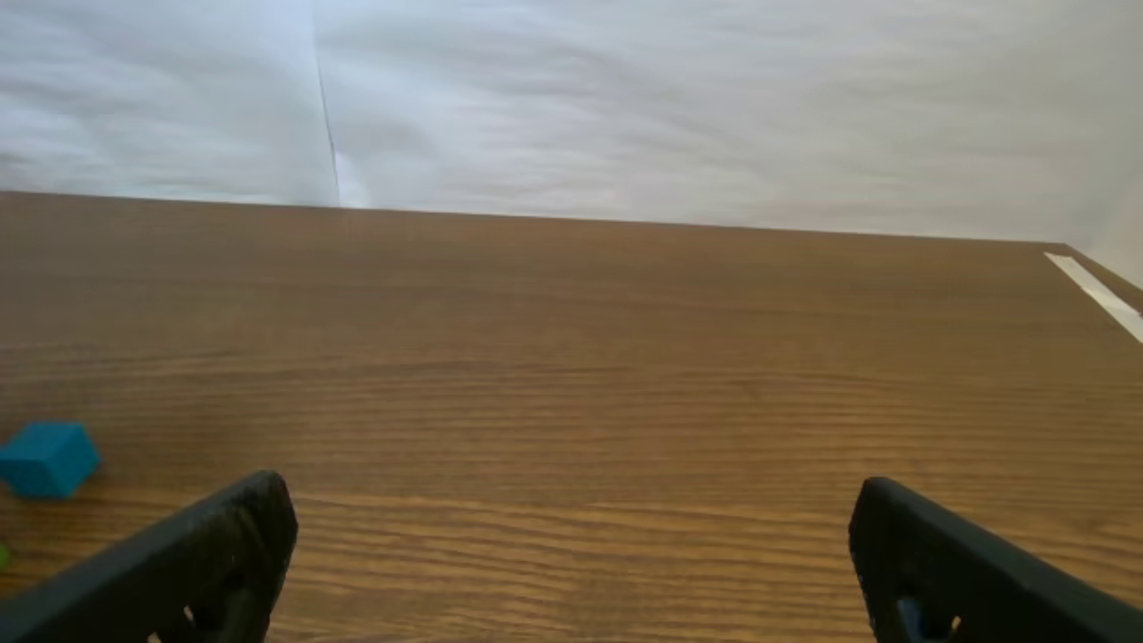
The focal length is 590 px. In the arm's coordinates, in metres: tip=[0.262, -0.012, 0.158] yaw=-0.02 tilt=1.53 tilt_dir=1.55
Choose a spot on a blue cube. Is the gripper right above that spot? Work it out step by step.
Blue cube: pixel (50, 458)
Where the gripper would land: below the picture
Gap right in the picture ≈ -0.254 m
Gap up in the picture ≈ 0.142 m
Picture right, in the arm's axes = (cos(yaw), sin(yaw)) = (cos(-0.02), sin(-0.02)) = (1.000, -0.020)
Picture up, in the arm's axes = (-sin(yaw), cos(yaw)) = (0.020, 1.000)
Move = gap right × picture right + gap up × picture up = -0.254 × (1.000, -0.020) + 0.142 × (0.020, 1.000) = (-0.251, 0.147) m
Goal = tip + move = (0.262, -0.012) + (-0.251, 0.147) = (0.011, 0.135) m
Length of the move = √((-0.251)² + 0.147²) = 0.291 m
Lined up (within 0.02 m)? 0.291 ≥ 0.02, so no
